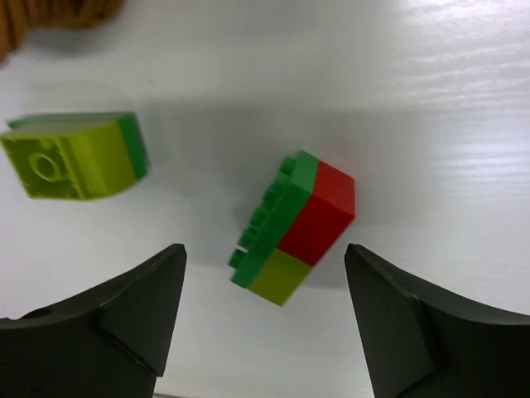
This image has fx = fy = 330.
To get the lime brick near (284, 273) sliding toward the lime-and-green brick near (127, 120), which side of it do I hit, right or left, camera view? Right.
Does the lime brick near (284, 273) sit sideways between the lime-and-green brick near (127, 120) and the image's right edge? Yes.
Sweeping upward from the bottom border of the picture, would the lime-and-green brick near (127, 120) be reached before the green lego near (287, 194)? No.
